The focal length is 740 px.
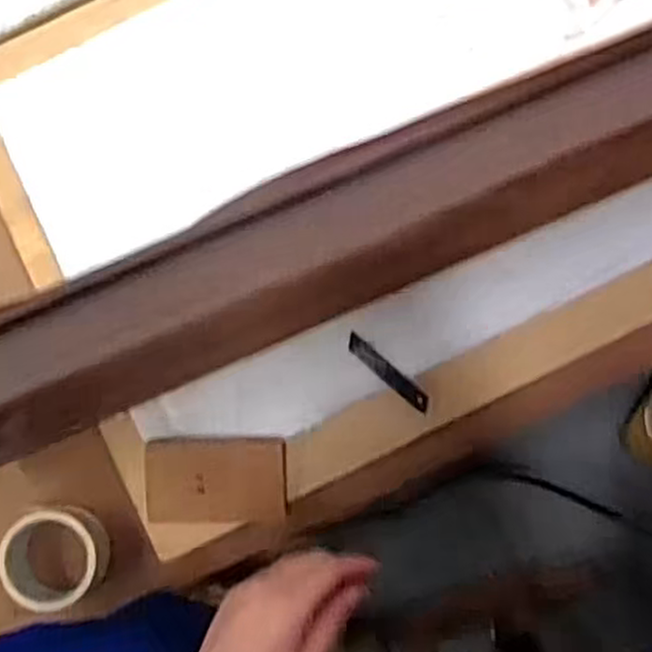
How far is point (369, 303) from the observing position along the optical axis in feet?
2.372

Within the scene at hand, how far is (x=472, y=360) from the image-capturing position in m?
0.711

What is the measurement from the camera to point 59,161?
2.585 ft

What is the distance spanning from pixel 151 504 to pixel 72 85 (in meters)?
0.435

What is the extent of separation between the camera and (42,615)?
0.732 m

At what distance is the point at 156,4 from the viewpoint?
78.4 cm

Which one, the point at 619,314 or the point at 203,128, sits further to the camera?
the point at 203,128

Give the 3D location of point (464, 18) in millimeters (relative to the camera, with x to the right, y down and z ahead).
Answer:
(140, -310, 737)

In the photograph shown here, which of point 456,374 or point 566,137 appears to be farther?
point 456,374

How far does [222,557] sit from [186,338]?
41.6cm

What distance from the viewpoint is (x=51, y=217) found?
0.785m

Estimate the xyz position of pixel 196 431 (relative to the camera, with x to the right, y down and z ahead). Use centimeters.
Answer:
(-12.5, 10.4, 73.6)

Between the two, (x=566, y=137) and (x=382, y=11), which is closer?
(x=566, y=137)

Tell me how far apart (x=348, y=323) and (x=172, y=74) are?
323 mm

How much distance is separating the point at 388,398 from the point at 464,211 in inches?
12.45

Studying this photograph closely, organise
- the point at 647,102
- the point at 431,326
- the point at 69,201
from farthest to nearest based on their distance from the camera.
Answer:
the point at 69,201, the point at 431,326, the point at 647,102

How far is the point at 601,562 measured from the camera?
0.821 metres

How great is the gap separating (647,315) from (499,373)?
0.157 meters

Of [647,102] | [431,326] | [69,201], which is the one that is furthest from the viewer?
[69,201]

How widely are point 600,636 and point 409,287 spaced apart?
0.454 m

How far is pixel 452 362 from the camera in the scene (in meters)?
0.712

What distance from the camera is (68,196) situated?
30.99 inches

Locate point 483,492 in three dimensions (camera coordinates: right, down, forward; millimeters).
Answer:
(194, 205, 896)
